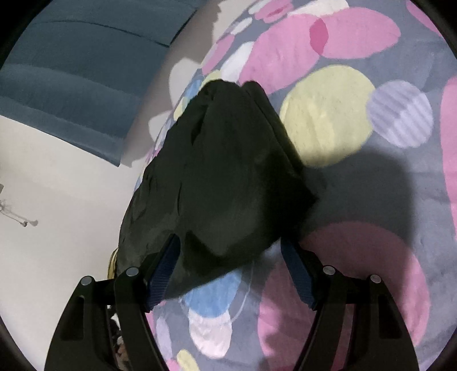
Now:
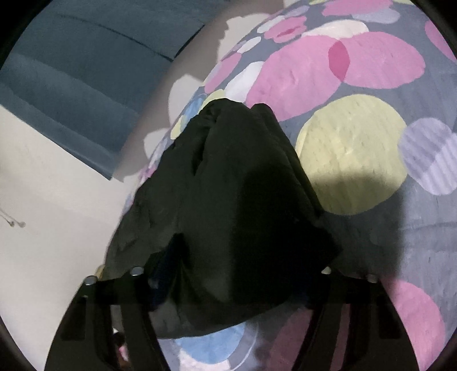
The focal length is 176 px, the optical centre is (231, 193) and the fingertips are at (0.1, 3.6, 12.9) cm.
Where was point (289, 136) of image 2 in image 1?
[275, 107]
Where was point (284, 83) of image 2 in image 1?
[272, 60]
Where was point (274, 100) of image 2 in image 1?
[263, 76]
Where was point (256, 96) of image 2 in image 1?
[248, 73]
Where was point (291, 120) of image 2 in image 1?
[276, 92]
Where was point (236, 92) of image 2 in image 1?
[230, 72]
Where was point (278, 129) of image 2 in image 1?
[265, 102]
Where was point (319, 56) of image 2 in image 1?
[302, 34]
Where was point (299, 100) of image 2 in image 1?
[283, 74]
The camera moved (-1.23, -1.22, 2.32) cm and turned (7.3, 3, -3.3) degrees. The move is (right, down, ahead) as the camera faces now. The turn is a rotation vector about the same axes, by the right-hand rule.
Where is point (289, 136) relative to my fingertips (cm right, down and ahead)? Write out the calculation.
In image 1: (275, 107)
Lens distortion: significant, but it mostly cancels in the depth
Without the rotation = (275, 107) rotated by (-7.3, -3, 3.3) degrees = (267, 136)
Parallax in x = 267 - 289 = -22 px
Pixels from centre = 267 - 231 = 36 px
Depth = (focal length * move right - pixels from centre * move ahead) / parallax = (176 * (-1.23) - 36 * 2.32) / (-22) = (-216.48 - 83.52) / (-22) = -300 / (-22) = 13.6 cm
Right of the camera: about 4.9 cm
Down from the camera: about -4.7 cm
From the fingertips = (right, down, depth) - fingertips = (4.9, -4.7, 13.6) - (0.1, 3.6, 12.9) = (4.8, -8.3, 0.7) cm
Would the fingertips close on that exact spot? no
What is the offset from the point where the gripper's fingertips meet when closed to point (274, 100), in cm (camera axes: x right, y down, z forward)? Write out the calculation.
In image 1: (263, 76)
Lens distortion: too large to triangulate
Depth by eye: about 17.8 cm
Right of the camera: about 5.0 cm
Down from the camera: about -10.6 cm
From the fingertips = (right, down, depth) - fingertips = (5.0, -10.6, 17.8) - (0.1, 3.6, 12.9) = (4.9, -14.2, 4.9) cm
Would the fingertips close on that exact spot? no
